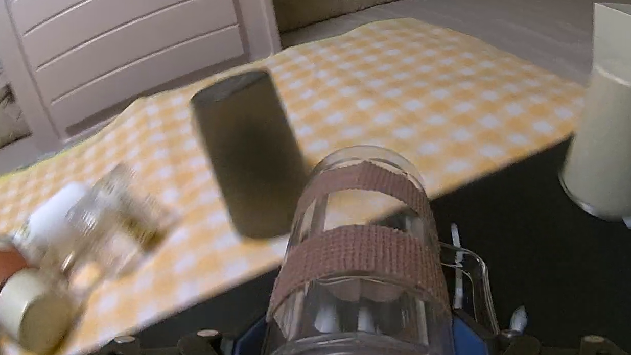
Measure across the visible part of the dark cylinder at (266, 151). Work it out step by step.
Real span ≈ 6.5 cm
Edge pixels: (213, 172), (297, 140)
Span in the image = √((297 - 213)² + (172 - 140)²) = 90 px
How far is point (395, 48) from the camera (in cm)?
53.5
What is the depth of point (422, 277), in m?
0.123
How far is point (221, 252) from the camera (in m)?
0.281
